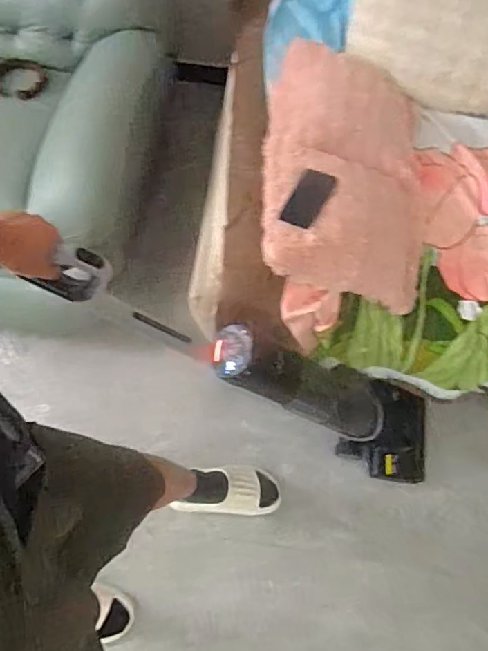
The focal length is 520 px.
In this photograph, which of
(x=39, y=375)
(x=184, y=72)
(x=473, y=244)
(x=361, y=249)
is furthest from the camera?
(x=184, y=72)

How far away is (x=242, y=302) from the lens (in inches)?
48.77

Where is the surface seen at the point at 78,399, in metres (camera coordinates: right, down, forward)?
(-0.504, 0.224, 1.581)

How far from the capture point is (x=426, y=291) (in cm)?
132.3

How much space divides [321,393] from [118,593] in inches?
29.09

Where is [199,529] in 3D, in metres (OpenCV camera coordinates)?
(-0.123, 0.560, 1.431)

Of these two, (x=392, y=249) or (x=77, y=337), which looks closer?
(x=392, y=249)

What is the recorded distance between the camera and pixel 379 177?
1286 millimetres

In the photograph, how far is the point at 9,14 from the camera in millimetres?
1460

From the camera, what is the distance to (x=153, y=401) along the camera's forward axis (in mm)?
1589

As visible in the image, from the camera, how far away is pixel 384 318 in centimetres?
128.9

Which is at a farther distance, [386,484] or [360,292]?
[386,484]

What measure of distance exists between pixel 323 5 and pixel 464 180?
65.7 centimetres

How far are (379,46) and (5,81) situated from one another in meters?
1.041

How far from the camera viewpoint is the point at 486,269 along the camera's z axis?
135.3 cm

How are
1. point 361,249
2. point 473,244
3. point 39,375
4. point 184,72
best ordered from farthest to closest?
point 184,72, point 39,375, point 473,244, point 361,249

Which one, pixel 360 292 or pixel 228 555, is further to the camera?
pixel 228 555

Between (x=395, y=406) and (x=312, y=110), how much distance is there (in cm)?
84.9

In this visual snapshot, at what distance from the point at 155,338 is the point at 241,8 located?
111.1 centimetres

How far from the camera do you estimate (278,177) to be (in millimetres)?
1264

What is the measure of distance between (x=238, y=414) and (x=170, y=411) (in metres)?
0.207

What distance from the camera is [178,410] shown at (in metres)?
1.582

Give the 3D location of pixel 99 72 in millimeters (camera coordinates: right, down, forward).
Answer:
(-423, -741, 1525)
